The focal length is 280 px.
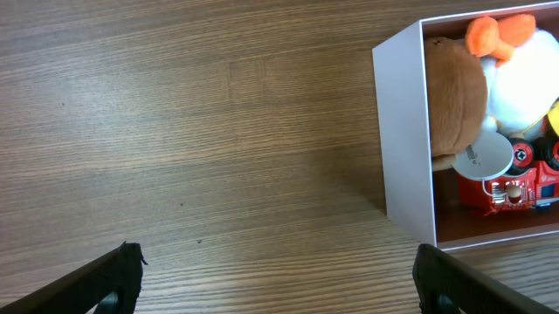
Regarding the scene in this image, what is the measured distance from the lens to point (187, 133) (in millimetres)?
302

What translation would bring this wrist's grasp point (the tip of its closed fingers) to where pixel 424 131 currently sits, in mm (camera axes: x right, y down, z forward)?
(117, -55, 133)

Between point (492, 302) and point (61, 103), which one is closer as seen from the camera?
point (492, 302)

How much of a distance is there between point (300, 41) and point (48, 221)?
33.3 cm

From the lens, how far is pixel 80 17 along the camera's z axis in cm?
28.1

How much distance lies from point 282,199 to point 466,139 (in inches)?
7.32

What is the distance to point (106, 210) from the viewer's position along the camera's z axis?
306 mm

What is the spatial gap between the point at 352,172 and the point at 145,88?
240mm

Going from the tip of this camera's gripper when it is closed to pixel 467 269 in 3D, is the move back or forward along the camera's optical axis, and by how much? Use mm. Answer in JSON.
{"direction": "back", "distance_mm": 23}

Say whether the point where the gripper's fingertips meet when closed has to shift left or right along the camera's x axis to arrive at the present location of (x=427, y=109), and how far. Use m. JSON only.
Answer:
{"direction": "right", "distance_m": 0.116}

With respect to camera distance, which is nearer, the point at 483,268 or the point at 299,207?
the point at 299,207

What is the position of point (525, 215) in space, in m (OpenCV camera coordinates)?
(0.239, 0.056, 0.274)

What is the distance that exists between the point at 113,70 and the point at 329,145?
0.789ft

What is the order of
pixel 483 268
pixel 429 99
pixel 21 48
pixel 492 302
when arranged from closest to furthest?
pixel 492 302 → pixel 429 99 → pixel 21 48 → pixel 483 268

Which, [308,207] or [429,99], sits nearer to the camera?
[429,99]

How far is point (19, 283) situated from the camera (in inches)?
12.22

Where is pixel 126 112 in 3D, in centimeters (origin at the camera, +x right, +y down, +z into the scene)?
(-16.1, -4.7, 29.6)

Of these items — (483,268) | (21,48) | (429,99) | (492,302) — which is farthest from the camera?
(483,268)

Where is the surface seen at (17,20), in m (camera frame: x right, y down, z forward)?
(-0.259, -0.136, 0.278)

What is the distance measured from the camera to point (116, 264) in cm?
8.1

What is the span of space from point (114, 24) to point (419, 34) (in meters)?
0.285

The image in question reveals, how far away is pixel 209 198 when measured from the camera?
0.312 metres

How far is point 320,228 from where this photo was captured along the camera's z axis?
325 millimetres

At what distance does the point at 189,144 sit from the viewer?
304 mm

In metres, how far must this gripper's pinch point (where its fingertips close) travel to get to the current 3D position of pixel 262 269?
0.251

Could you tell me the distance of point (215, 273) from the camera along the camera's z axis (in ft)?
1.061

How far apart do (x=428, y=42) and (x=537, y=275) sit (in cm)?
33.4
